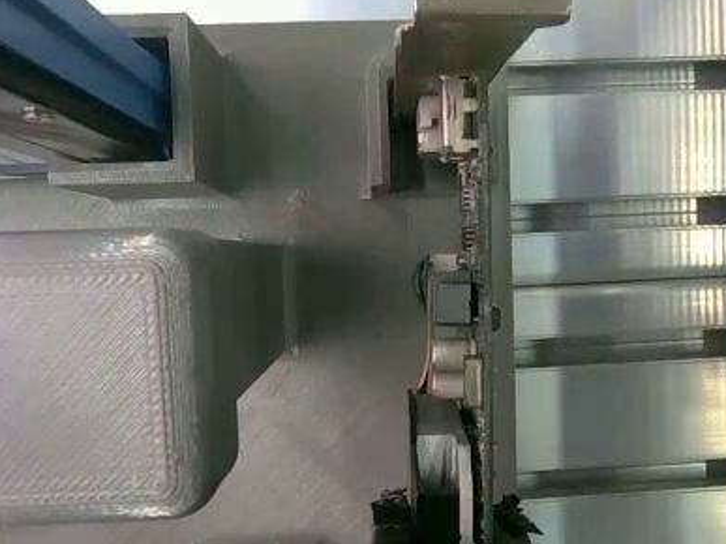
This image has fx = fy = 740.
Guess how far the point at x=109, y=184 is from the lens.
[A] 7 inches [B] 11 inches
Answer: [A] 7 inches
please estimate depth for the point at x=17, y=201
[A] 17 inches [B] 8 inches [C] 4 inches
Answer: [B] 8 inches
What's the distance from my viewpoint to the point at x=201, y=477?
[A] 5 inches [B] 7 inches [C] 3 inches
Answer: [C] 3 inches
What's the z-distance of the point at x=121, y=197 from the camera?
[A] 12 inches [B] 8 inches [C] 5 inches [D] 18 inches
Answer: [B] 8 inches
